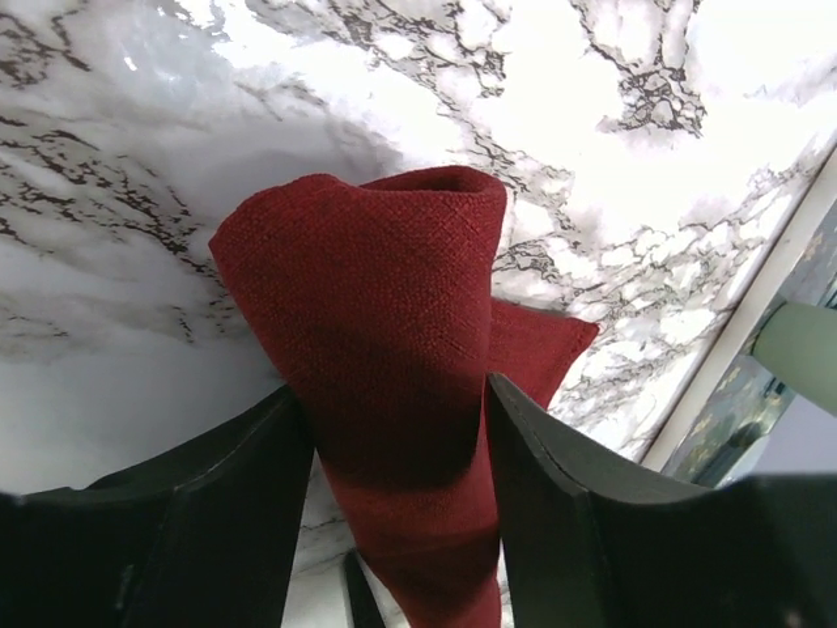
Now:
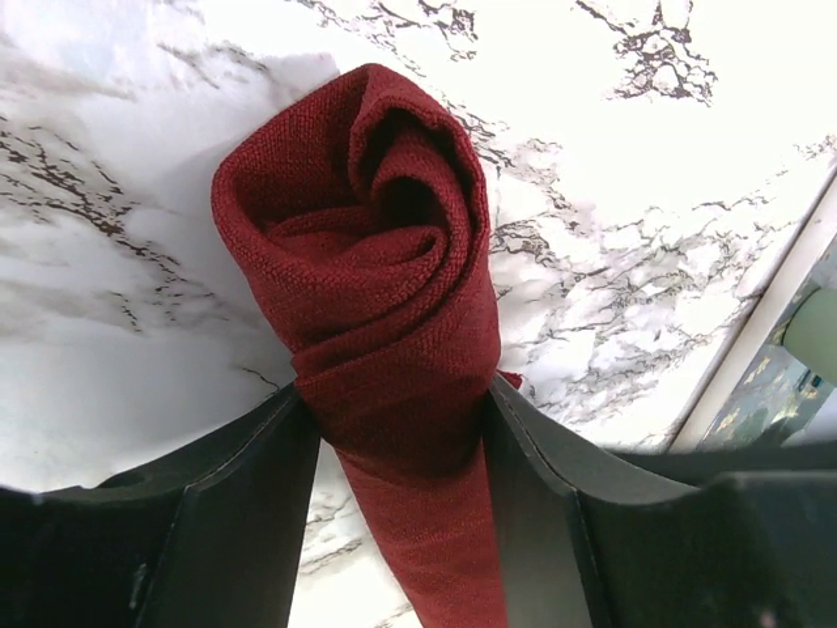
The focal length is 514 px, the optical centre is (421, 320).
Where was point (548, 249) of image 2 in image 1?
[553, 266]
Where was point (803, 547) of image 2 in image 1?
on the gripper
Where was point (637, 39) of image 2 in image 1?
[640, 78]
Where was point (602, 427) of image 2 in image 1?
[589, 432]
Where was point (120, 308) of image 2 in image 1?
[178, 320]
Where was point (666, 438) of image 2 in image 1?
[645, 443]
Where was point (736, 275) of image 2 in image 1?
[714, 290]
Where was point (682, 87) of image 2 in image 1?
[675, 119]
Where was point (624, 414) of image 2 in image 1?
[609, 419]
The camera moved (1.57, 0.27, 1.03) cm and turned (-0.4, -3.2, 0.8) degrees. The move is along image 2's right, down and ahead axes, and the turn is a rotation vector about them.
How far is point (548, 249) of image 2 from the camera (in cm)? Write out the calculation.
In image 1: (553, 266)
Lens distortion: small
Without the rotation = (553, 266) rotated by (0.4, 3.2, -0.8) degrees = (583, 259)
Shift in x = 583 - 548 = 35 px
Pixels from centre = 583 - 421 = 162 px
Depth = (focal length * move right - pixels from centre * move ahead) / shift = (514 * 1.57 - 162 * 1.03) / 35 = (806.98 - 166.86) / 35 = 640.12 / 35 = 18.3 cm
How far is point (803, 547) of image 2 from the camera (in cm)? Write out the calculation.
In image 1: it moves with the camera, so can't triangulate
Depth: about 3.1 cm
